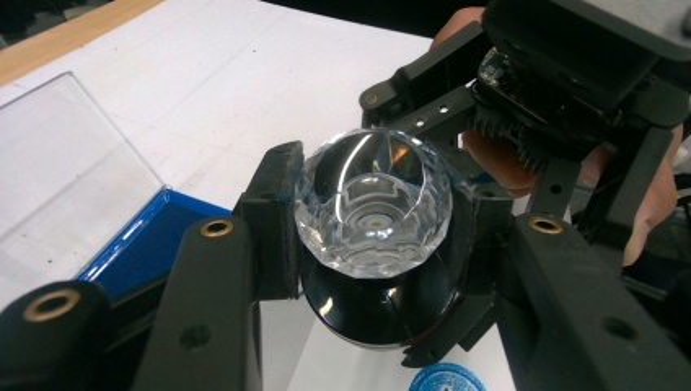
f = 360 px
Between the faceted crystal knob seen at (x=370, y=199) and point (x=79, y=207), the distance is twenty-four centimetres.
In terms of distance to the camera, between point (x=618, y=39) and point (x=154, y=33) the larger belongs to point (x=154, y=33).
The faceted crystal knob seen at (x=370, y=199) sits nine centimetres from the camera.
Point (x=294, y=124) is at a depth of thirty-two centimetres.
